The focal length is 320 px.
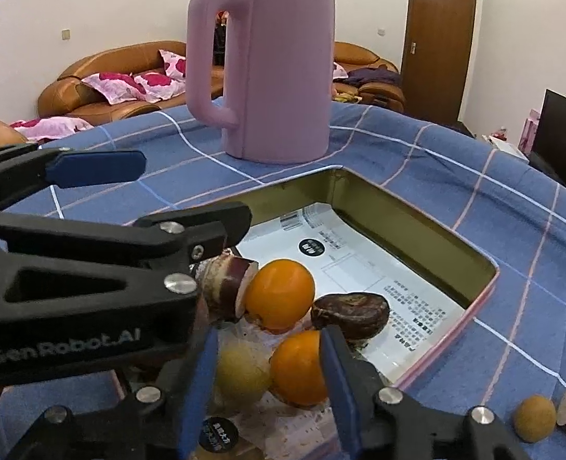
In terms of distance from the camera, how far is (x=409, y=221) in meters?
0.211

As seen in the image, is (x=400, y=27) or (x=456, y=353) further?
(x=400, y=27)

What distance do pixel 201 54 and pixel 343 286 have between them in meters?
0.246

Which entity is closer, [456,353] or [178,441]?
[178,441]

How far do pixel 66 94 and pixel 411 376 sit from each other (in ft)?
8.174

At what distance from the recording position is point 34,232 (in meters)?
0.060

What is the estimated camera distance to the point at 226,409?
0.430 feet

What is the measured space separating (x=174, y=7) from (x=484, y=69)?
3.574m

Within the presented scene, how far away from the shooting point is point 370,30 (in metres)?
3.389

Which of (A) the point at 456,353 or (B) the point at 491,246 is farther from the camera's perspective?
(B) the point at 491,246

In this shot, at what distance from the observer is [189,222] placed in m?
0.103

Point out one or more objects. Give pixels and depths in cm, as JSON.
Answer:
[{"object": "shallow rectangular metal tray", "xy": [418, 226], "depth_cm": 20.5}, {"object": "blurred tan round fruit", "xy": [241, 372], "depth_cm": 13.6}, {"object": "table", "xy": [522, 257], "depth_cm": 24.0}]

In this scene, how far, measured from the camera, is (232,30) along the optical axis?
290mm

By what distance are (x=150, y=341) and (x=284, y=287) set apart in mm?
102

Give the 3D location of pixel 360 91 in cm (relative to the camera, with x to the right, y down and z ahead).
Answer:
(78.3, -138.7, 292.6)

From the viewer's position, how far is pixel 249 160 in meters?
0.365

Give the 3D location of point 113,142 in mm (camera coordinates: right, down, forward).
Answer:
(-210, -113, 349)

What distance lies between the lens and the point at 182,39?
309.7cm
